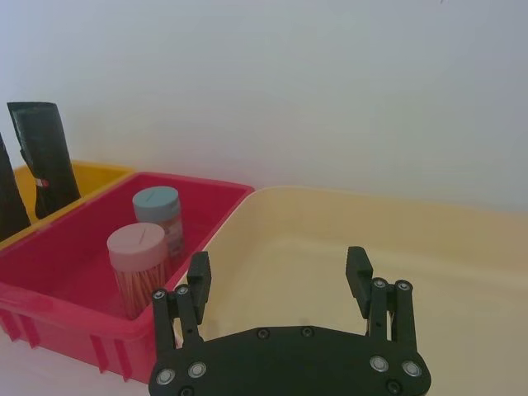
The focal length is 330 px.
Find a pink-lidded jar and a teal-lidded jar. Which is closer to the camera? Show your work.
Pink-lidded jar: pixel (138, 252), depth ~ 27.1 cm
Teal-lidded jar: pixel (157, 204), depth ~ 34.4 cm
Depths: 27.1 < 34.4
Answer: pink-lidded jar
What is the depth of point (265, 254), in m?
0.402
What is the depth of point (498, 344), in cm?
29.2
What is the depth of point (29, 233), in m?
0.314
